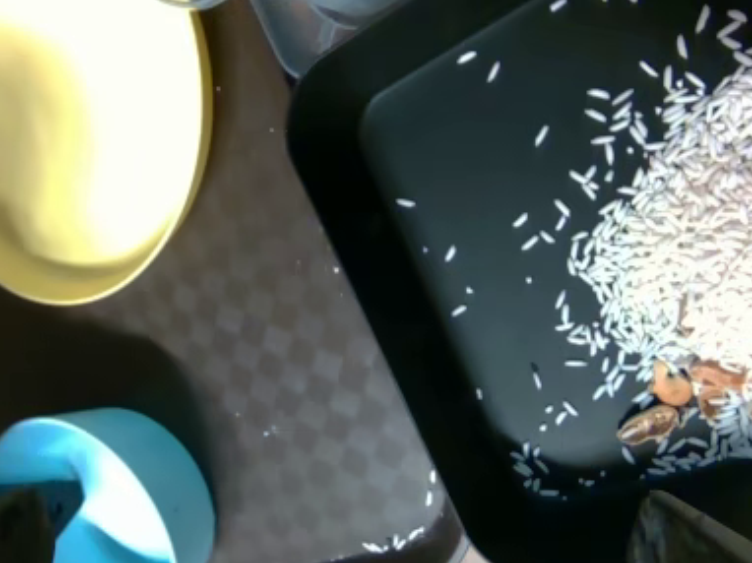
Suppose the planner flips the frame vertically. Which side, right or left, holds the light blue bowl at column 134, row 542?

left

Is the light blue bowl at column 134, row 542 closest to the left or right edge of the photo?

left

